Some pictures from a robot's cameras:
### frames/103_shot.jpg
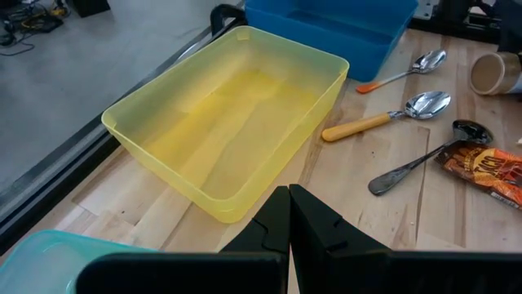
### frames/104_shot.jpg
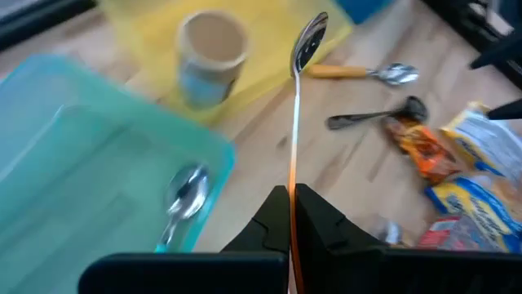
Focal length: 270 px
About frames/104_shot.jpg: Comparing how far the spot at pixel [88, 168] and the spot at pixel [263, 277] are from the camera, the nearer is the spot at pixel [263, 277].
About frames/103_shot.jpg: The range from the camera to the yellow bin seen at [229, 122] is 0.37 metres.
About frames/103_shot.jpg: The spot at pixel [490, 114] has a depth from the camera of 0.37 metres.
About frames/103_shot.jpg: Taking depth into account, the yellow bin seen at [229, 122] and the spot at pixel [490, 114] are 0.37 metres apart.
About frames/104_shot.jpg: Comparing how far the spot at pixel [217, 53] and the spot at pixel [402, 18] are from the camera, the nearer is the spot at pixel [217, 53].
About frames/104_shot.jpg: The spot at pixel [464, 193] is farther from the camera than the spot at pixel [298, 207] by 0.27 metres.
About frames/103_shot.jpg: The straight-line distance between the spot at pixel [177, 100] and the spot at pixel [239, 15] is 0.25 metres.
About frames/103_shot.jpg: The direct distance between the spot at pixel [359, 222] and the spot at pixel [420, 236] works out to 0.06 metres.
